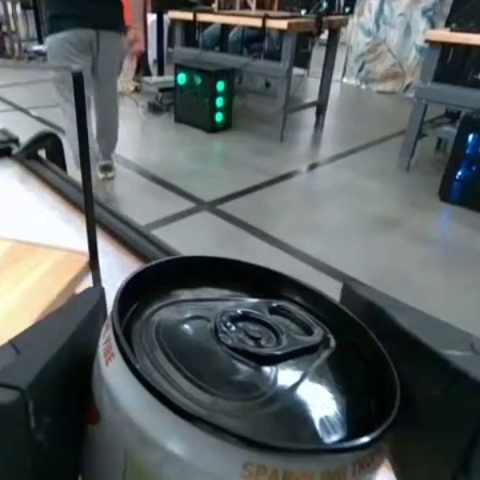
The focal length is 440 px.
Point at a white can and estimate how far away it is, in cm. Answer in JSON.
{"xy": [227, 406], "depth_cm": 7.1}
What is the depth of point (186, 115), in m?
3.601
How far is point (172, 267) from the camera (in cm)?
10.3
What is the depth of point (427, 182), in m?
2.700
